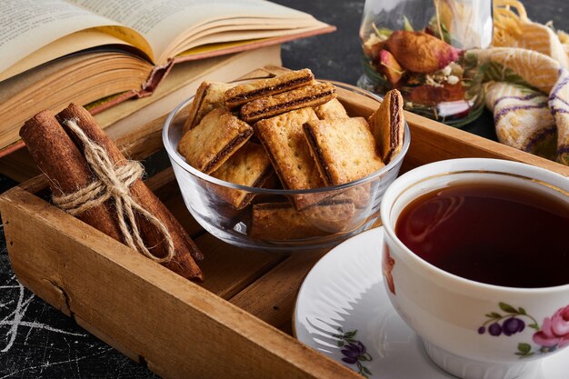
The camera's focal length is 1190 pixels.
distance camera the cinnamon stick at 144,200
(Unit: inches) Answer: 26.1 in.
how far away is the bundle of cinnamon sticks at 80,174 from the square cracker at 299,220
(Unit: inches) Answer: 4.8 in.
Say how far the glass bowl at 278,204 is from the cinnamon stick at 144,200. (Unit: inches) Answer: 3.1 in.
